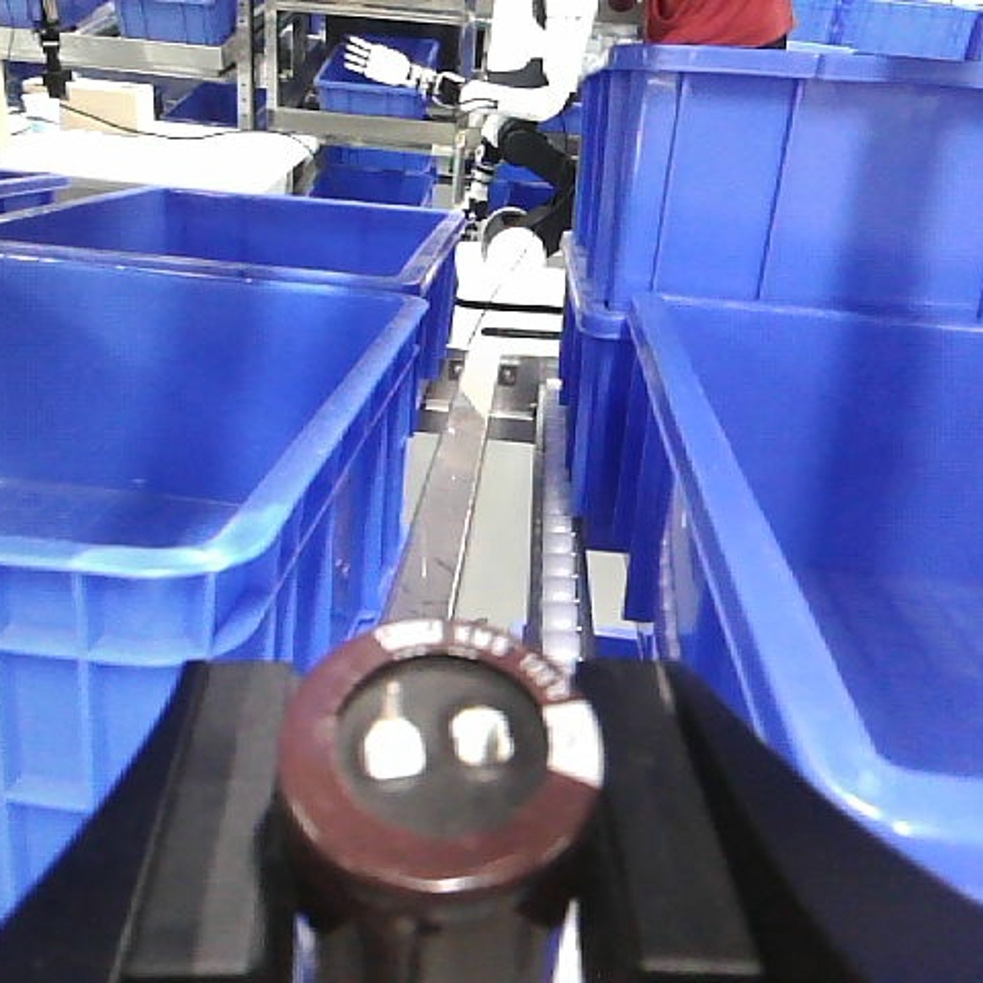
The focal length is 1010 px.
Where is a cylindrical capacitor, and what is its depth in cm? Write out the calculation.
Location: (443, 762)
Edges: (283, 801), (594, 801)
Apparent size = 594 − 283 = 311 px
Real size ≈ 2.5 cm
Distance from the camera = focal length × real size ÷ apparent size = 1010 × 2.5 ÷ 311 = 8.1 cm
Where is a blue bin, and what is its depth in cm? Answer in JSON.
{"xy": [70, 480], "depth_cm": 69.1}
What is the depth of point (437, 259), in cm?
74.8
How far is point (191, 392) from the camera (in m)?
0.660
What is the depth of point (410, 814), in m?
0.080
